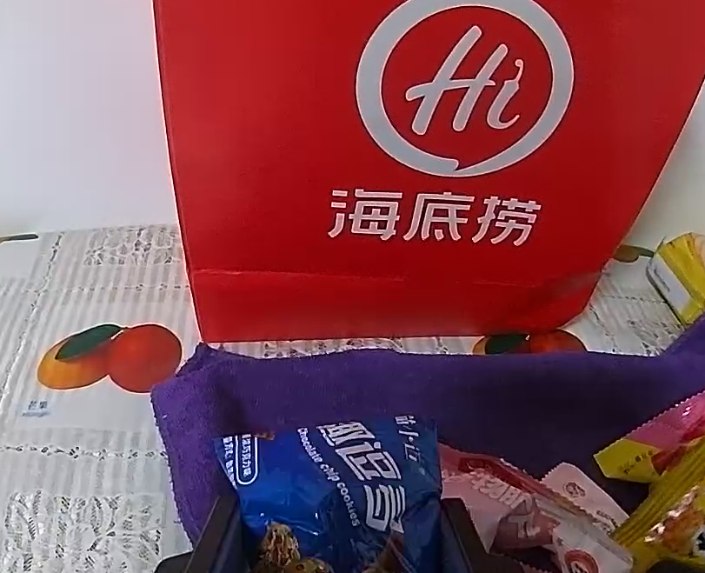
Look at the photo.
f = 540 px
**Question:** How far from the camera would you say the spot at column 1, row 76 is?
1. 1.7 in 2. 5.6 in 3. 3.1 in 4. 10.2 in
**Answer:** 4.

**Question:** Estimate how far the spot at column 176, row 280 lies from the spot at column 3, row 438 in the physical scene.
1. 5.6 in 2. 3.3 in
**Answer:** 1.

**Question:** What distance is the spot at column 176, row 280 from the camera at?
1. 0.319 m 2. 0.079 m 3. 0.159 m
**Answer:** 1.

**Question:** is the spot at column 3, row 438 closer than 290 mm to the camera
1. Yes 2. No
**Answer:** 1.

